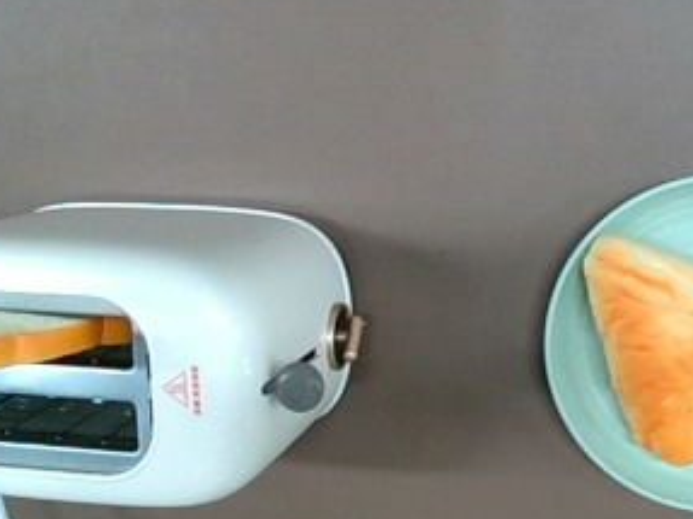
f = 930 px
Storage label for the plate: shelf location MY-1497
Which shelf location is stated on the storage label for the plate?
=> The stated shelf location is MY-1497.
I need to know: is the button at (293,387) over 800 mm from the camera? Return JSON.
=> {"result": false}
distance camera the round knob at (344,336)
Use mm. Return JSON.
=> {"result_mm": 546}
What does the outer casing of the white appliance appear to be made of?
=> The casing appears to be made of smooth, glossy plastic or painted metal.
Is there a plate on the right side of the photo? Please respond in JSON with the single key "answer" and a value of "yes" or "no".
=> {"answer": "yes"}
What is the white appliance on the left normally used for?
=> It is normally used for toasting slices of bread.
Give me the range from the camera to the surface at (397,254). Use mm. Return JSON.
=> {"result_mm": 570}
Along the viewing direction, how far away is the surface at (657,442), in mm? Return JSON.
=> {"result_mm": 511}
